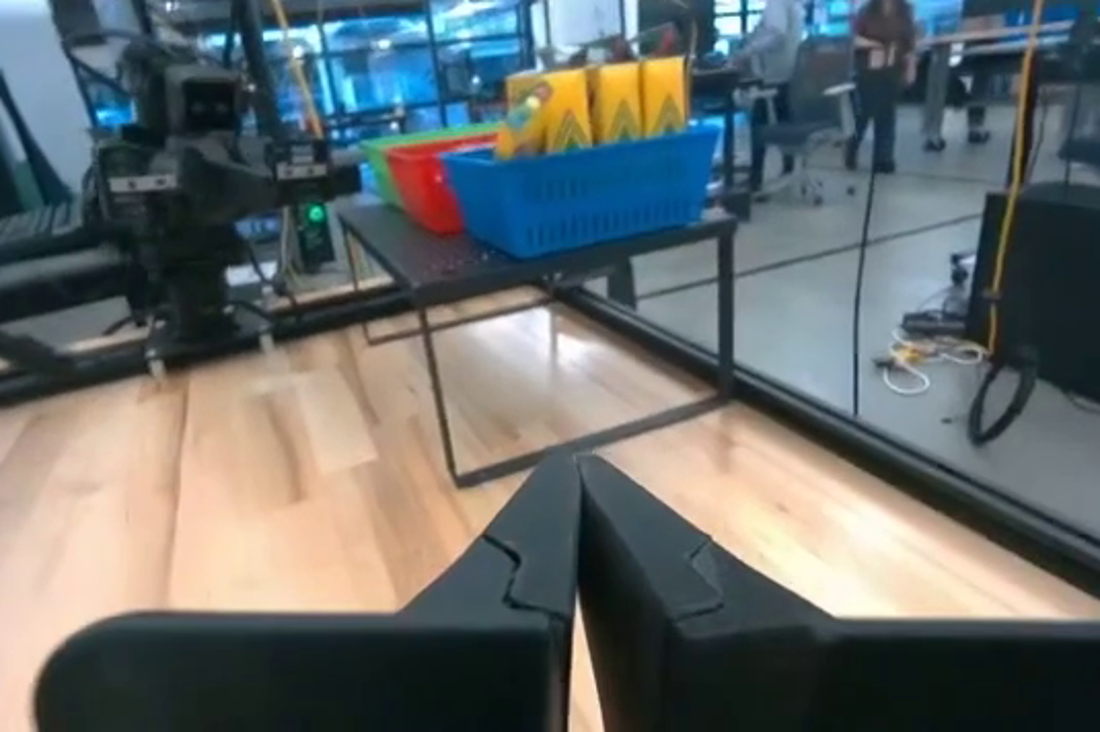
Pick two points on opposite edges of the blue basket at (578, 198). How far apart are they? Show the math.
Physical size ≈ 15.2 cm
Opposite edges: (461, 208), (706, 181)
Size in the image = √((706 − 461)² + (208 − 181)²) = 246 px
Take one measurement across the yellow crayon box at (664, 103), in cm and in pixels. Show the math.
Physical size ≈ 4.2 cm
Opposite edges: (664, 58), (664, 134)
Size in the image = 134 − 58 = 76 px
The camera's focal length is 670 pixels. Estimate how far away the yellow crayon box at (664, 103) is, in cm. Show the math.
Distance = focal length × physical size / size in the image = 670 × 4.2 / 76 = 37.0 cm
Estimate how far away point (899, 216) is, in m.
3.907
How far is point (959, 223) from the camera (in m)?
3.855
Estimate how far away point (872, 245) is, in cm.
373.4
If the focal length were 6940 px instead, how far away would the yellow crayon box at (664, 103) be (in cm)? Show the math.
Distance = focal length × physical size / size in the image = 6940 × 4.2 / 76 = 383.5 cm
